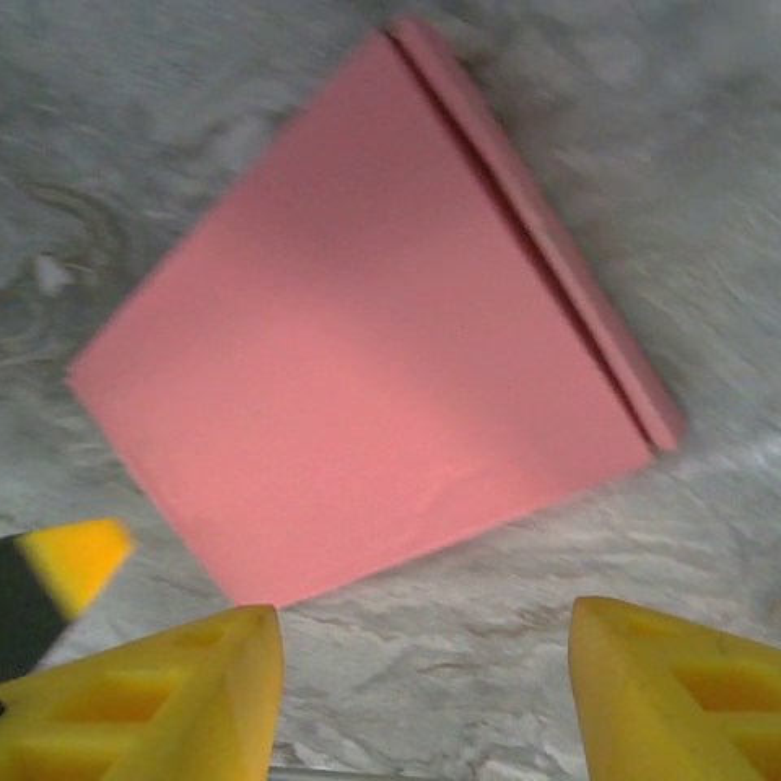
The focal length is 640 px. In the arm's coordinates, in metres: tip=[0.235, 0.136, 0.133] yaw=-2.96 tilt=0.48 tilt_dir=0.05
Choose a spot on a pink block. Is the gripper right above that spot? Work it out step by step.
Pink block: pixel (378, 362)
Spot straight below the gripper: (582, 406)
Error right in the picture ≈ -0.061 m
Error up in the picture ≈ 0.005 m
Picture right, in the arm's axes = (cos(yaw), sin(yaw)) = (cos(-2.96), sin(-2.96)) = (-0.984, -0.181)
Picture up, in the arm's axes = (-sin(yaw), cos(yaw)) = (0.181, -0.984)
Move = error right · picture right + error up · picture up = -0.061 · (-0.984, -0.181) + 0.005 · (0.181, -0.984) = (0.061, 0.006) m
New position = tip + move = (0.235, 0.136) + (0.061, 0.006) = (0.296, 0.142) m
Distance to move = √(0.061² + 0.006²) = 0.061 m
Lined up (within 0.02 m)? 0.061 ≥ 0.02, so no
